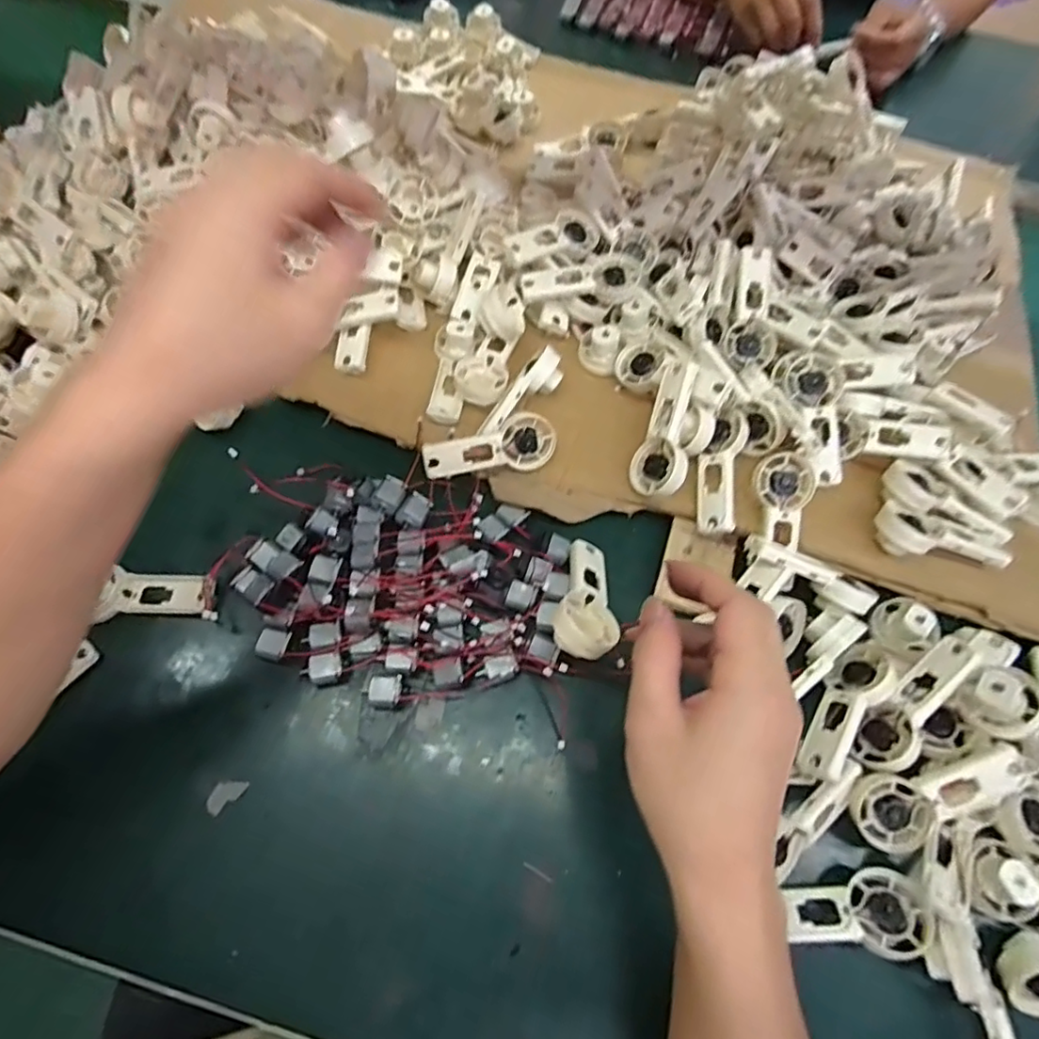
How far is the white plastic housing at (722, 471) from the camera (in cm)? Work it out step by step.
Endpoints: (729, 407), (710, 536)
Actual span ≈ 9.1 cm
Apparent span = √((729 - 710)² + (536 - 407)²) = 130 px
Focal length ≈ 600 px
Depth = focal length · actual span / apparent span = 600 · 9.1 / 130 = 42.0 cm
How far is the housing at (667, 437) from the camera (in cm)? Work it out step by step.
Endpoints: (691, 361), (645, 497)
Actual span ≈ 9.9 cm
Apparent span = √((691 - 645)² + (497 - 361)²) = 144 px
Depth = focal length · actual span / apparent span = 600 · 9.9 / 144 = 41.2 cm
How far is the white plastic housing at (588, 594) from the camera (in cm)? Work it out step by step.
Endpoints: (571, 543), (598, 660)
Actual span ≈ 7.5 cm
Apparent span = √((598 - 571)² + (660 - 543)²) = 120 px
Depth = focal length · actual span / apparent span = 600 · 7.5 / 120 = 37.5 cm
